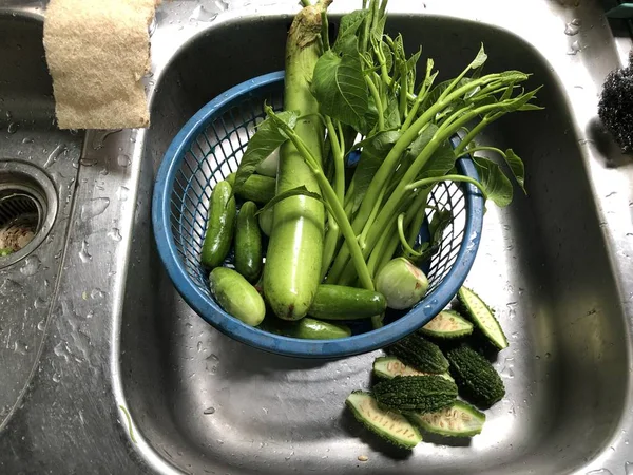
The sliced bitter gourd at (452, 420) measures 3 cm across.
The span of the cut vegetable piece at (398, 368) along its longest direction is 8 cm.
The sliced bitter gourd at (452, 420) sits 68 cm from the camera.
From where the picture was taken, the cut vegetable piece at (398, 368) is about 70 cm away.
